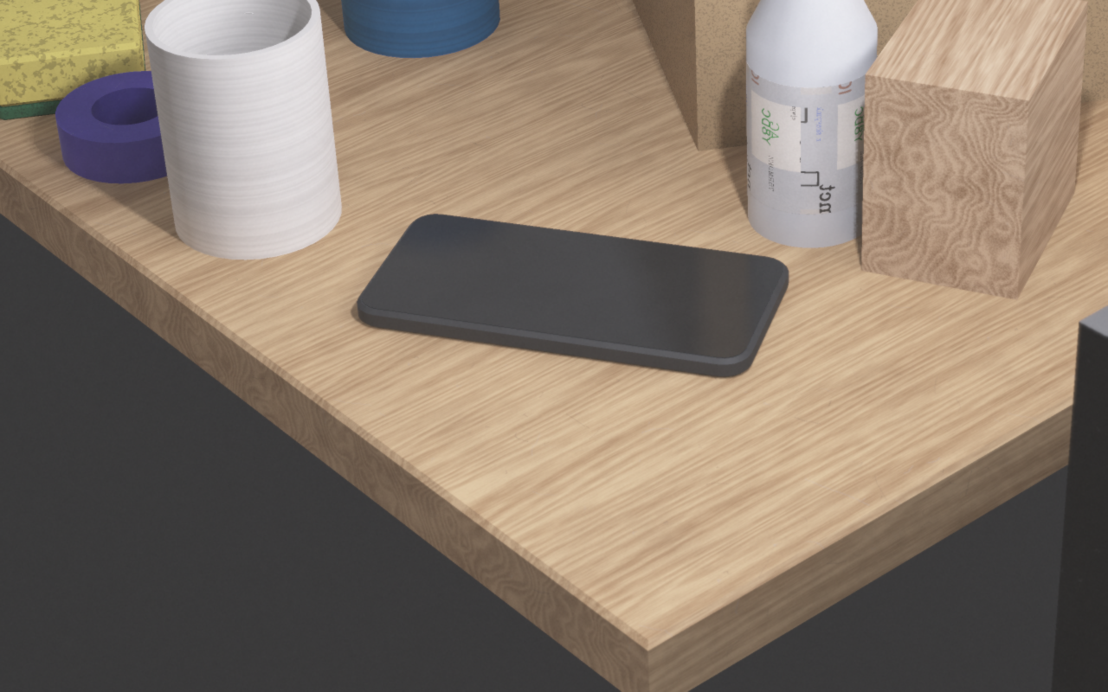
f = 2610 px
Looking at this photo, what's the depth of the mug at (x=245, y=124) (cm)? Format: JSON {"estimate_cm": 97.3}
From where the camera stands, is the phone at (x=576, y=294) or the spot at (x=109, y=67) closer? Format: JSON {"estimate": "phone at (x=576, y=294)"}
Tell me how far into the scene the spot at (x=1087, y=99) sits, measured from the camera. I need it in cm. Format: JSON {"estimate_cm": 107.6}
Tell me how far it is between the mug at (x=245, y=124) and the spot at (x=109, y=67). I need it in cm. Format: JSON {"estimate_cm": 15.3}
Is the camera more than 40 cm away from the block at (x=972, y=141)? Format: JSON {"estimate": true}
